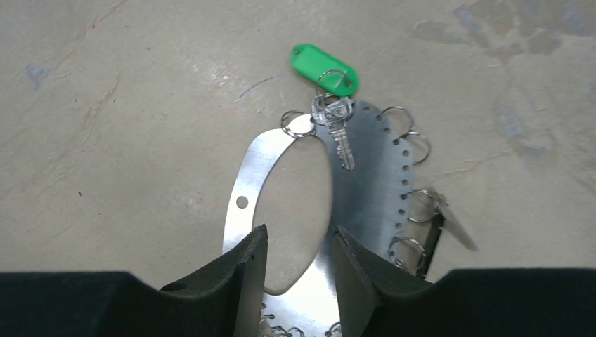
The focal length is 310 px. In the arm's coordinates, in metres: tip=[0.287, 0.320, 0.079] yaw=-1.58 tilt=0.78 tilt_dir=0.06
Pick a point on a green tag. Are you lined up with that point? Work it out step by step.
Green tag: pixel (311, 61)
Where the gripper would land if lowered vertically: (306, 207)
Offset right in the picture ≈ 0.003 m
Offset up in the picture ≈ 0.096 m
Picture right, in the arm's axes = (cos(yaw), sin(yaw)) = (cos(-1.58), sin(-1.58)) = (-0.009, -1.000)
Picture up, in the arm's axes = (-sin(yaw), cos(yaw)) = (1.000, -0.009)
Move = offset right * picture right + offset up * picture up = 0.003 * (-0.009, -1.000) + 0.096 * (1.000, -0.009) = (0.096, -0.004) m
Goal = tip + move = (0.287, 0.320) + (0.096, -0.004) = (0.383, 0.316) m
Distance to move = sqrt(0.096^2 + (-0.004)^2) = 0.096 m
Lined up (within 0.02 m)? 0.096 >= 0.02, so no
